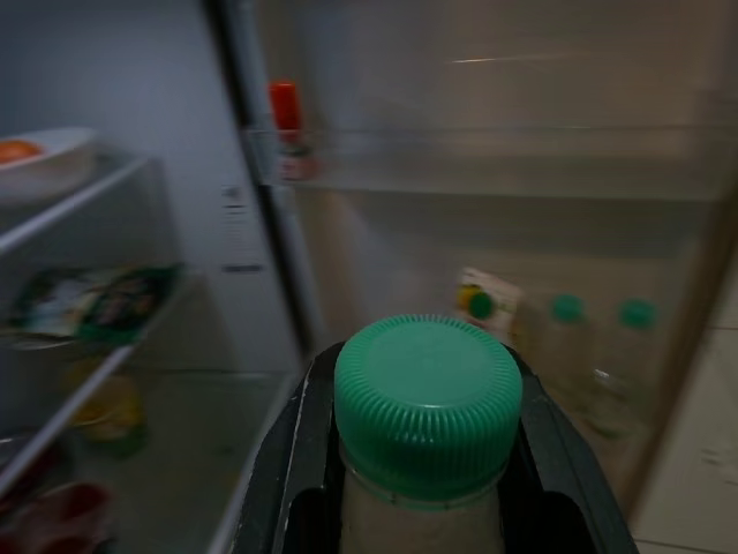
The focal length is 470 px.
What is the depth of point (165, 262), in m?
0.634
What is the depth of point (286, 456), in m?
0.068
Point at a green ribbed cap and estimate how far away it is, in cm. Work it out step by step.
Location: (429, 389)
Opposite edges: (335, 402), (518, 413)
Apparent size = √((518 − 335)² + (413 − 402)²) = 183 px
True size ≈ 2.5 cm
Depth = focal length × true size / apparent size = 470 × 2.5 / 183 = 6.4 cm
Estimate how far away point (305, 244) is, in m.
0.551
